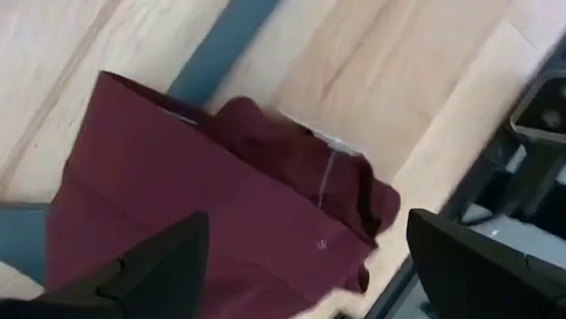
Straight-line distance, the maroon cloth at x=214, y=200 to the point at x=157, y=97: 2.2 inches.
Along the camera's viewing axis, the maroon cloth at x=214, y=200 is 5.5 inches out.
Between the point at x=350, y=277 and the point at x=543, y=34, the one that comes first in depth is the point at x=350, y=277.
